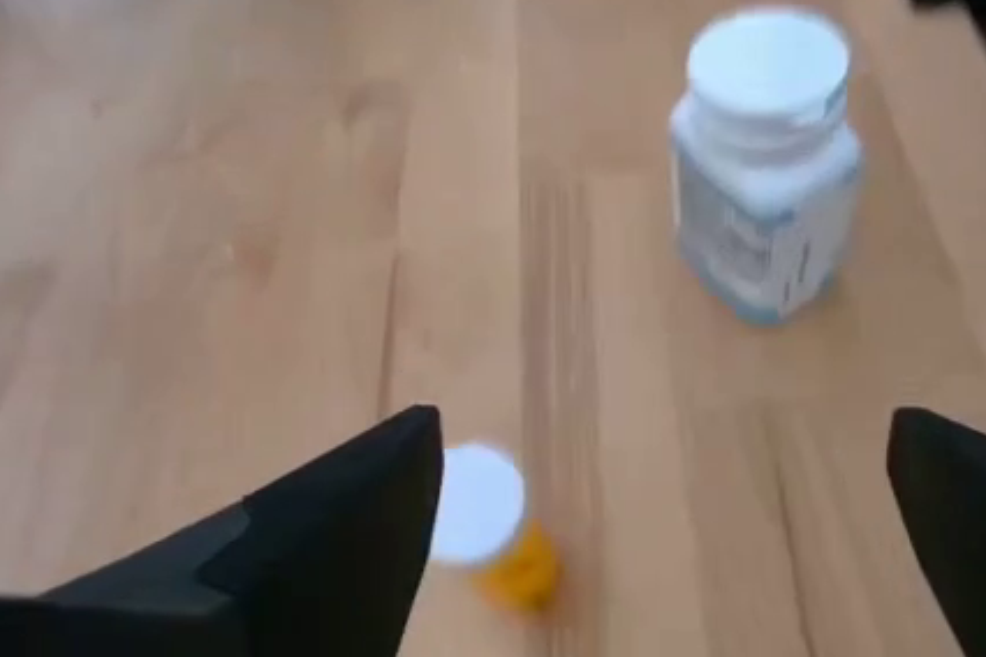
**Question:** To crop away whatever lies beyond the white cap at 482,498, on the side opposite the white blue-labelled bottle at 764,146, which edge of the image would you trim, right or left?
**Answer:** left

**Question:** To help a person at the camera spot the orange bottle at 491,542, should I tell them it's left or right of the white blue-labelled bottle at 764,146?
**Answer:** left

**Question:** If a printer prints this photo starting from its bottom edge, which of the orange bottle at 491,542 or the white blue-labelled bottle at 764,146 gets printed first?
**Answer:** the orange bottle

